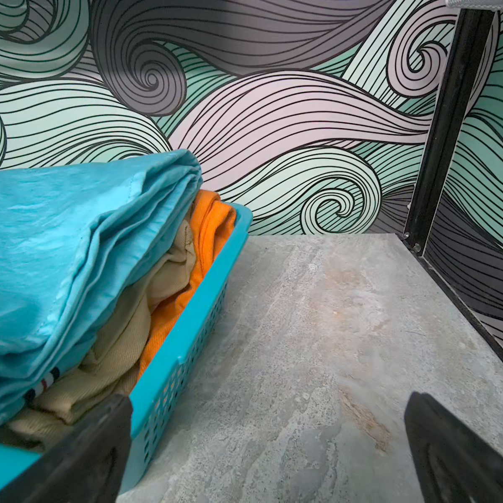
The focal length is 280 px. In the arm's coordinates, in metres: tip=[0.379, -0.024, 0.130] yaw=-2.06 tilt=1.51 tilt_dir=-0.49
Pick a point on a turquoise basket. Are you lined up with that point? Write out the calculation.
Turquoise basket: at (199, 314)
Where the gripper would land if lowered straight down: below the picture
Gap right in the picture ≈ -0.041 m
Gap up in the picture ≈ 0.085 m
Picture right, in the arm's axes = (cos(yaw), sin(yaw)) = (cos(-2.06), sin(-2.06)) = (-0.470, -0.883)
Picture up, in the arm's axes = (-sin(yaw), cos(yaw)) = (0.883, -0.470)
Move = gap right × picture right + gap up × picture up = -0.041 × (-0.470, -0.883) + 0.085 × (0.883, -0.470) = (0.094, -0.004) m
Goal = tip + move = (0.379, -0.024) + (0.094, -0.004) = (0.473, -0.028) m
Length of the move = √(0.094² + (-0.004)²) = 0.094 m
Lined up (within 0.02 m)? 0.094 ≥ 0.02, so no
